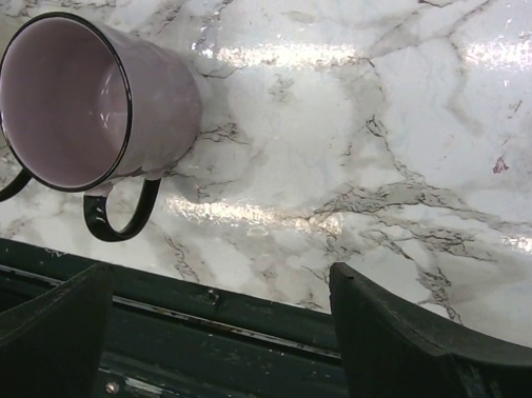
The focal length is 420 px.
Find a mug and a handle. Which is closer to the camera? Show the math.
Mug: pixel (99, 106), depth ≈ 28.8 cm
Handle: pixel (99, 225), depth ≈ 23.2 cm
Comparison: 23.2 < 28.8
Answer: handle
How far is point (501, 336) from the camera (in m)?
0.240
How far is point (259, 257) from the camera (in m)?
0.286
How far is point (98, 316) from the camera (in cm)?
13.3
